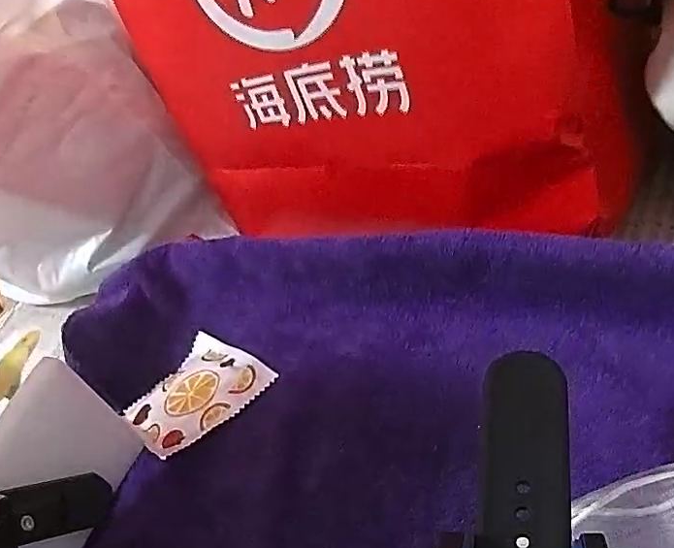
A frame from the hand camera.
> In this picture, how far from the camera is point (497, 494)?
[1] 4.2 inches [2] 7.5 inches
1
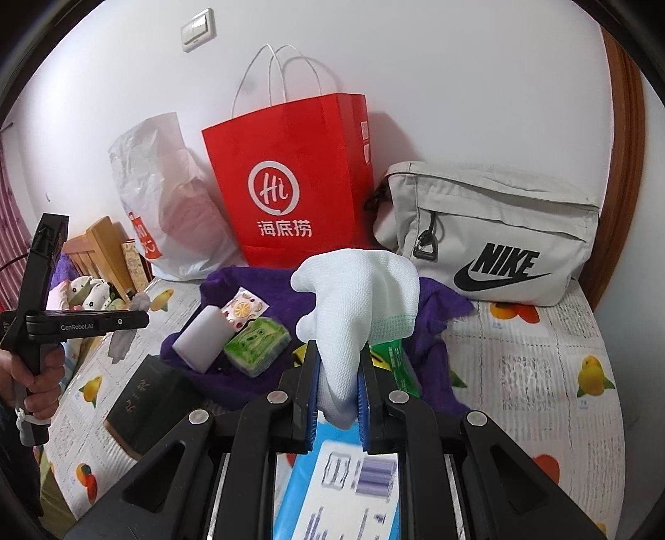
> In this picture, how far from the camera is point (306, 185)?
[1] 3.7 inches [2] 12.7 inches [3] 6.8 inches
2
